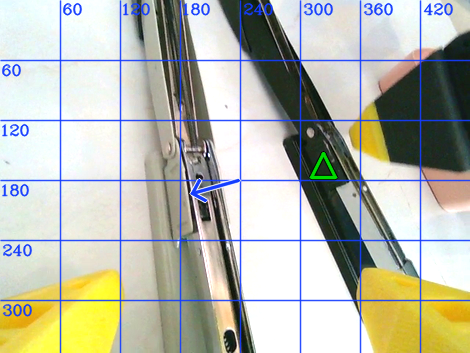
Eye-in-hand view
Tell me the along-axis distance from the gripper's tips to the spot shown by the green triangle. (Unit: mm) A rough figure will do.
112mm.
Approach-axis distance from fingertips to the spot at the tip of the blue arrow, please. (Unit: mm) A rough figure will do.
44mm.
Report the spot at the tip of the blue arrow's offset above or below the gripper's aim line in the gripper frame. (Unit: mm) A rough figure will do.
9mm up.
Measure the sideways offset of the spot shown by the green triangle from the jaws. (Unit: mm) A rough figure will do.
58mm to the right.
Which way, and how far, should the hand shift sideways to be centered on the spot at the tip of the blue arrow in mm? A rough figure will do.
21mm to the left.
